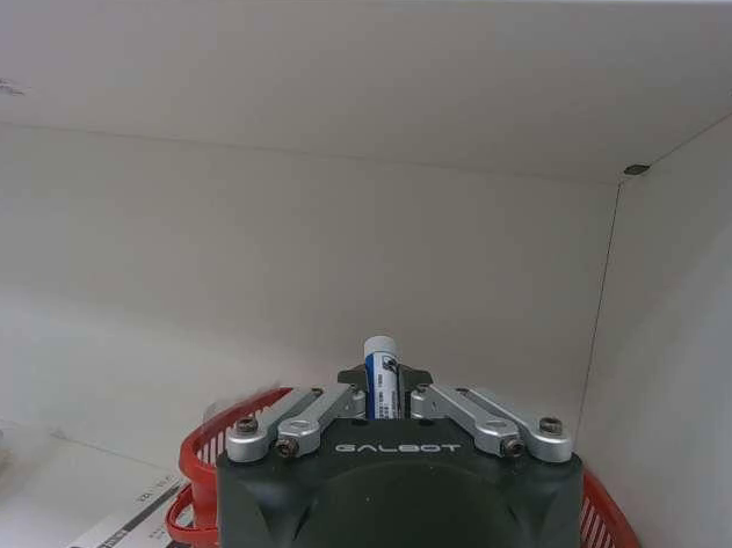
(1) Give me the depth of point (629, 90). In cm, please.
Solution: roughly 20.3 centimetres
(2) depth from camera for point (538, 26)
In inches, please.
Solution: roughly 6.5 inches
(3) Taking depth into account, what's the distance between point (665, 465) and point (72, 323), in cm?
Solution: roughly 51.9 centimetres
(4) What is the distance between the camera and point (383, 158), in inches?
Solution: roughly 15.4 inches
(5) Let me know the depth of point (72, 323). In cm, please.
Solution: roughly 46.8 centimetres
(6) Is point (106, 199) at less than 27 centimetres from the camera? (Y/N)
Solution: N
